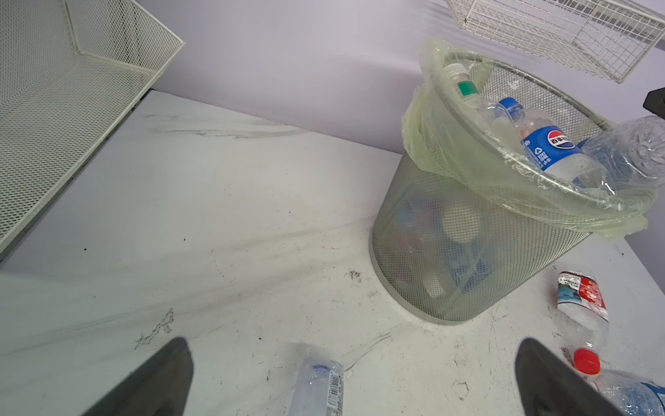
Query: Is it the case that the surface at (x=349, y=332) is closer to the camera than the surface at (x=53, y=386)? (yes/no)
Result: no
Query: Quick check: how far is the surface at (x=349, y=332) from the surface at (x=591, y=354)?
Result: roughly 0.369 m
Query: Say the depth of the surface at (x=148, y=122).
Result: roughly 0.579 m
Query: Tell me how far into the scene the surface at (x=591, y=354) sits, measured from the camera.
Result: roughly 0.474 m
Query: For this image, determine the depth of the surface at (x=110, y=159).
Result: roughly 0.514 m
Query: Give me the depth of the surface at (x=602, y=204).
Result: roughly 0.254 m
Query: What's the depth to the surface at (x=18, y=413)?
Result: roughly 0.327 m
